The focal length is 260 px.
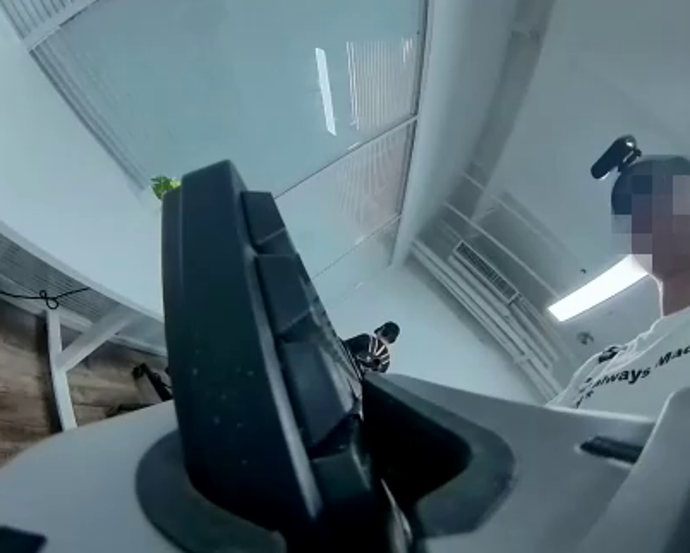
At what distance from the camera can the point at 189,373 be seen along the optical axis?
6.2 cm

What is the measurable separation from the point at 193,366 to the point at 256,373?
1.8 centimetres

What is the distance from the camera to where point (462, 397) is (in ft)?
0.257

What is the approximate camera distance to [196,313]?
0.224ft

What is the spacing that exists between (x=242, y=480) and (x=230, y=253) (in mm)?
64

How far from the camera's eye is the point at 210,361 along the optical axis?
0.063m

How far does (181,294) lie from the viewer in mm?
71

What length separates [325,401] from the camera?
0.233 ft

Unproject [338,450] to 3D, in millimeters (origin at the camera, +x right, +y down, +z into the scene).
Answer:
(-1, 49, 66)

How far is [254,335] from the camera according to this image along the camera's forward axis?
6.8cm

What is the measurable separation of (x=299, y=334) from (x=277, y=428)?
29 millimetres

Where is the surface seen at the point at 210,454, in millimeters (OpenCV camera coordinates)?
(-32, 45, 53)

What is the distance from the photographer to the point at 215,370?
63mm

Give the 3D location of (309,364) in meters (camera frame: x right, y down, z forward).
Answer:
(-0.010, 0.026, 0.074)

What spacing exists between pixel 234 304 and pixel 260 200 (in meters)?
0.045

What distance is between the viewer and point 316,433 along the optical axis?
0.066 m
